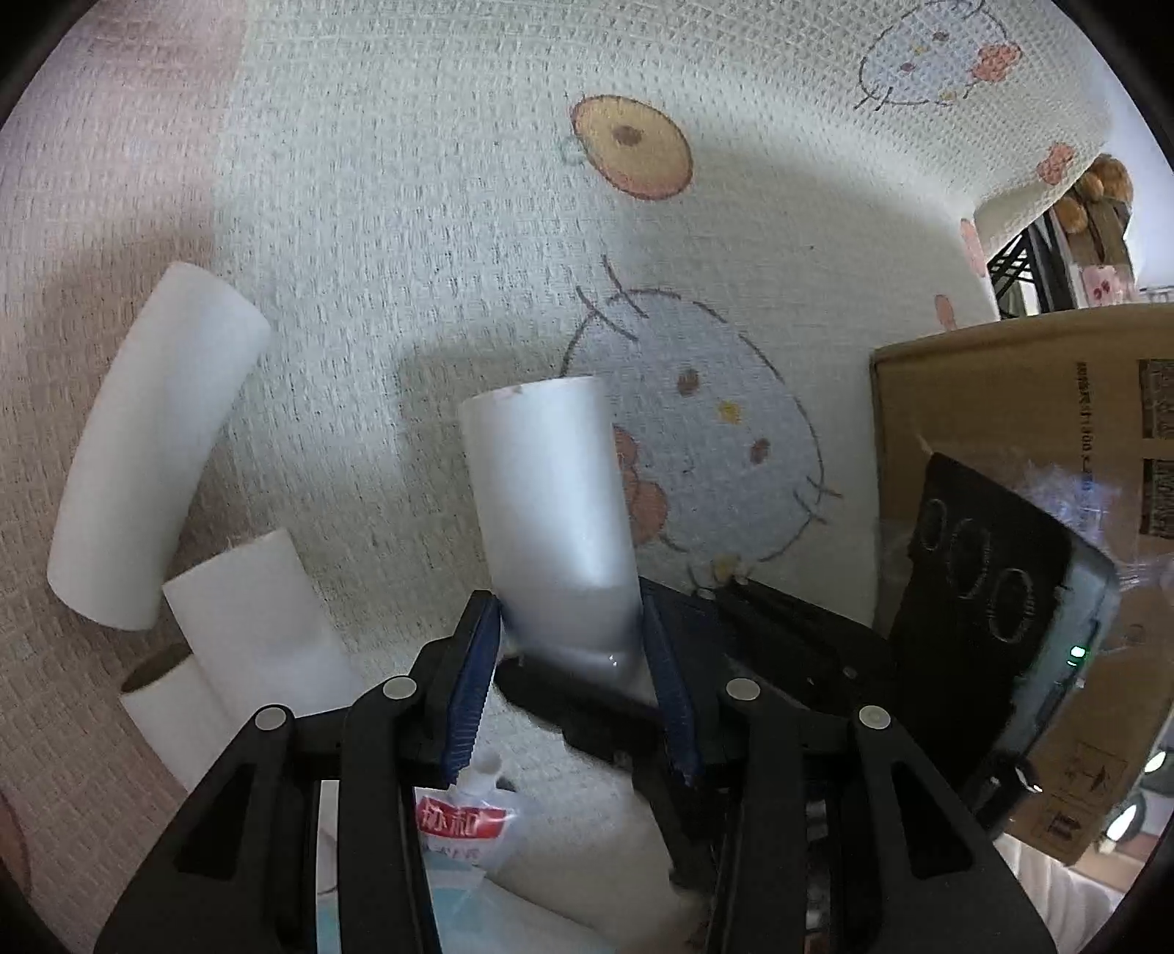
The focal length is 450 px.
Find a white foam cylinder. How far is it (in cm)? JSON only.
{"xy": [540, 445], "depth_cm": 10.4}
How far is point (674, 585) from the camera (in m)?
0.173
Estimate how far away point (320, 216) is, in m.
0.121
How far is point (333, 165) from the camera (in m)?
0.119
